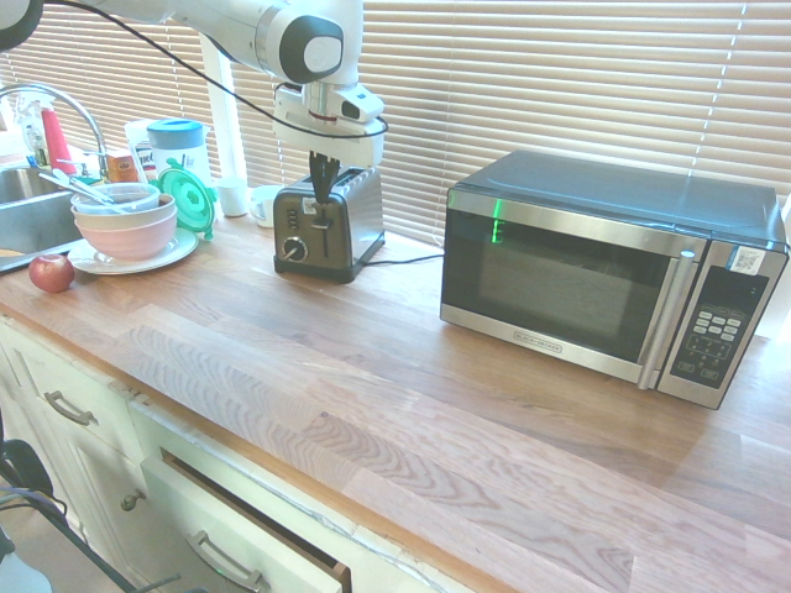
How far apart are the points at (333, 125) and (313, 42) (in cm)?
16.4
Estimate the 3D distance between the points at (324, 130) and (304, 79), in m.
0.136
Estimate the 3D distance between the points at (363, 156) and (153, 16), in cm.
36.2
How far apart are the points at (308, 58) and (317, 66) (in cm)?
1.8
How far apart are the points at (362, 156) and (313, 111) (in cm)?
10.3
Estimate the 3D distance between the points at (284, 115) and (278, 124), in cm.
2.2
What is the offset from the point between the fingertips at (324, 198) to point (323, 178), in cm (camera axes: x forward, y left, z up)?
-3.6, -0.3, 2.7
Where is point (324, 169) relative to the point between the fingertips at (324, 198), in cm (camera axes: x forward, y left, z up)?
-4.6, -0.7, 4.0
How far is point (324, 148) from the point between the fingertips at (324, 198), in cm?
10.3
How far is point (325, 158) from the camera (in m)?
0.829
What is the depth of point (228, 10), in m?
0.647
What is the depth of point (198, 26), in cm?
63.3
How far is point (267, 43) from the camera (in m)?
0.626
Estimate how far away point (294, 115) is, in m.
0.807
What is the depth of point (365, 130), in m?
0.751
